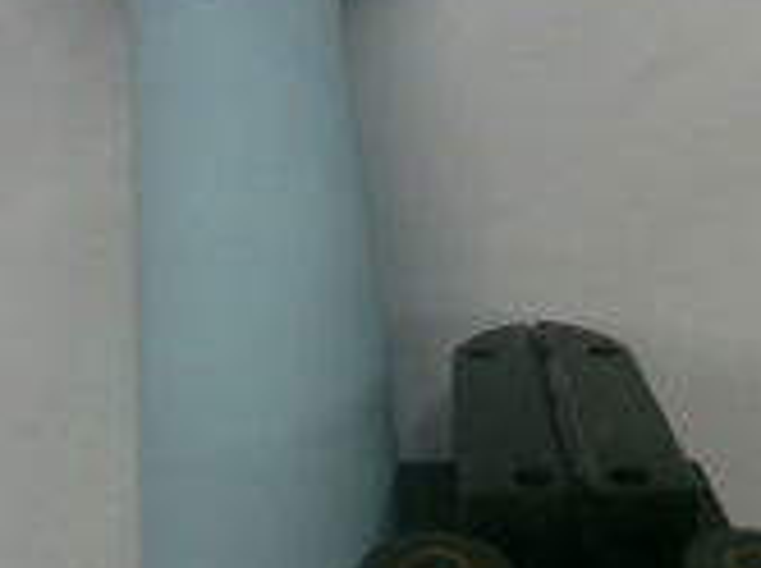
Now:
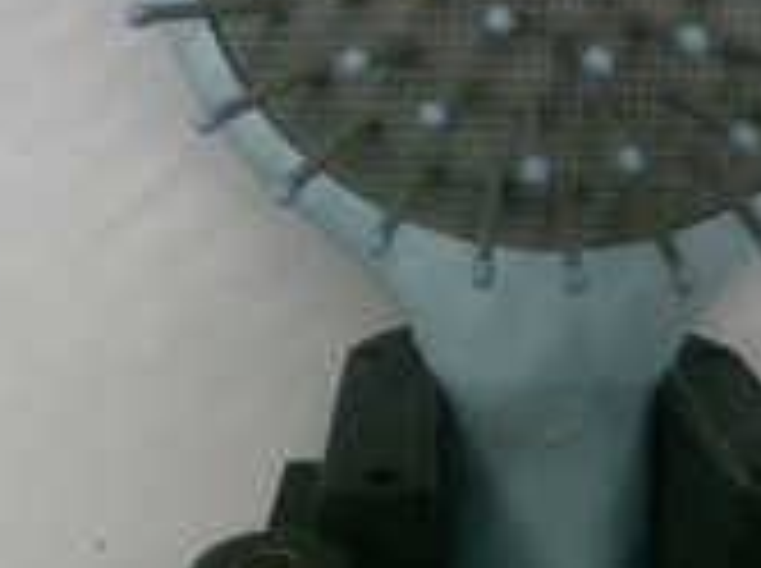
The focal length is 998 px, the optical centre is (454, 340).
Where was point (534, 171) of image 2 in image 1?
out of view
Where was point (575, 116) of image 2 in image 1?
out of view
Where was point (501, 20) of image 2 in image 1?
out of view
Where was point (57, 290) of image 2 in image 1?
out of view
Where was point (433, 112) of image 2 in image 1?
out of view
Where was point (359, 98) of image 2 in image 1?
out of view
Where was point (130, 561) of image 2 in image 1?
out of view
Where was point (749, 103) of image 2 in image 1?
out of view
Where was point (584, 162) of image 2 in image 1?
out of view
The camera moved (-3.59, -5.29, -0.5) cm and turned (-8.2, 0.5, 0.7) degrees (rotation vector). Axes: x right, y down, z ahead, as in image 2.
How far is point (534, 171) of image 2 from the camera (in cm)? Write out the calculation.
Match in image 1: out of view, so can't triangulate
Depth ≈ 7.5 cm
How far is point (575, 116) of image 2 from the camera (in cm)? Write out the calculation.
Match in image 1: out of view, so can't triangulate
Depth ≈ 7.6 cm
